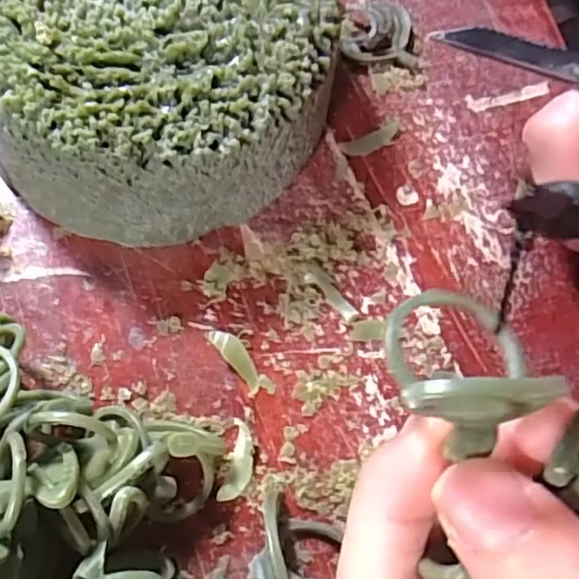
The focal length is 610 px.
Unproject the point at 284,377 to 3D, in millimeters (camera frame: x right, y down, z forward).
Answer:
(-3, 25, 176)

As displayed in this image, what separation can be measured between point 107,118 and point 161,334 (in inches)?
2.48

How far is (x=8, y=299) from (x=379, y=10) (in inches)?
6.17

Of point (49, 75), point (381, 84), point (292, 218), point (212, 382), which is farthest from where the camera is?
point (381, 84)

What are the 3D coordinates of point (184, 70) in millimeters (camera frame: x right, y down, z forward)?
(-27, -56, 153)

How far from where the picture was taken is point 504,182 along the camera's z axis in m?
0.210

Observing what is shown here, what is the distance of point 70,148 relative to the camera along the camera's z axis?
0.143 metres

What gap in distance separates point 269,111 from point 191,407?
0.082 metres

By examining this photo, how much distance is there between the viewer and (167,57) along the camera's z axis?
151mm

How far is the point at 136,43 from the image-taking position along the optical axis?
149 millimetres

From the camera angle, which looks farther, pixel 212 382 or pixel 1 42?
pixel 212 382

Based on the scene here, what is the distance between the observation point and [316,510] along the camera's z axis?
0.167 meters

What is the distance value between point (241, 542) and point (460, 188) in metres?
0.127

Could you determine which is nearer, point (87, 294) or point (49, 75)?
point (49, 75)

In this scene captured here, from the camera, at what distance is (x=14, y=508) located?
0.126 metres

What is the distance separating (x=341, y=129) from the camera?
0.674 feet

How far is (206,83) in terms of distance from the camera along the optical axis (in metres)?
0.149

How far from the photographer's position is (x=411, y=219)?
200 mm

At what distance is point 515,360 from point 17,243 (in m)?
0.150

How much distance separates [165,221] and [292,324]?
0.048 meters

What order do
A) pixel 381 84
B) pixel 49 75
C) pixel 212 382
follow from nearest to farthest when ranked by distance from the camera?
pixel 49 75 < pixel 212 382 < pixel 381 84

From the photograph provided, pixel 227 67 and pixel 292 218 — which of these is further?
pixel 292 218

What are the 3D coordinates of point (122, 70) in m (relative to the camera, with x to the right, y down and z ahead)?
(-0.042, -0.056, 0.148)
